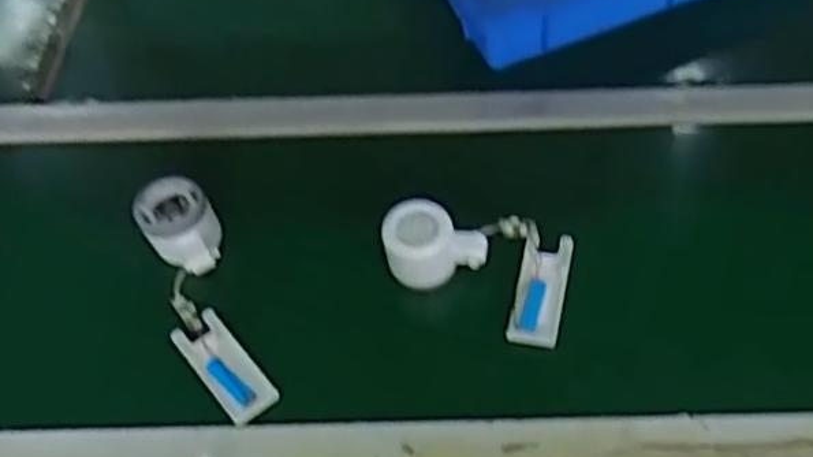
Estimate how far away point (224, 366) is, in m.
0.644
